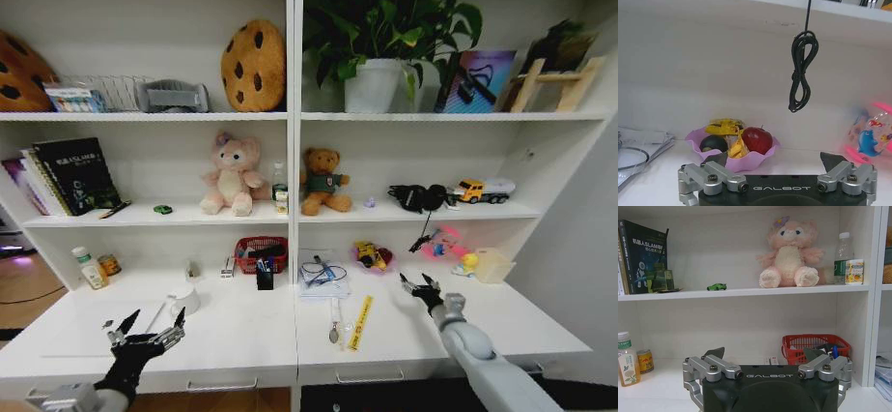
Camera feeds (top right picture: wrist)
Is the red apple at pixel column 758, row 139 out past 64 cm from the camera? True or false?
false
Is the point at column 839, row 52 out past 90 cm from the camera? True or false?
false
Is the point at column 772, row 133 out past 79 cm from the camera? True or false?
false
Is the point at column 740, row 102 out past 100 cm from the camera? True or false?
false
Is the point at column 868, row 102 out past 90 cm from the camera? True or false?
false
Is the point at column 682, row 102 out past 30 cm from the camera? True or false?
true
